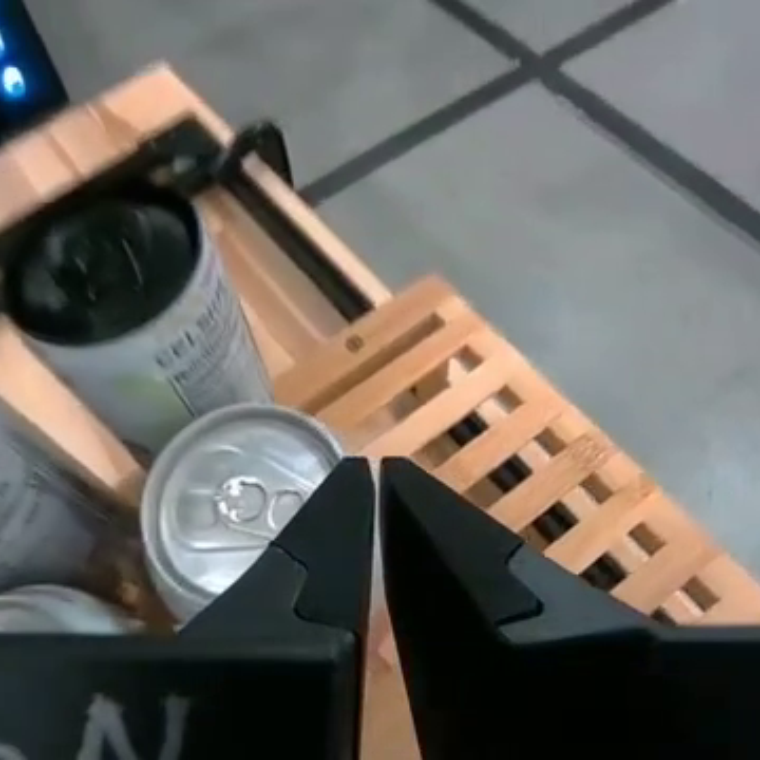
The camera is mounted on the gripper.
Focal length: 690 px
How far back from the lens is the lid near (98, 273)? 17.4 cm.
Looking at the picture, what's the actual width of the lid near (98, 273)? 5.2 cm.
